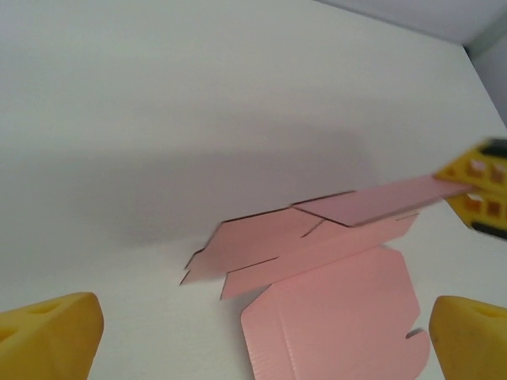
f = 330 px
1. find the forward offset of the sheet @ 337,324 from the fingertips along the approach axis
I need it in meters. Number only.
0.160
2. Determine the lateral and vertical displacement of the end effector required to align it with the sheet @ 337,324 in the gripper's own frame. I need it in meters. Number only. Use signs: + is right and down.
(+0.064, +0.186)
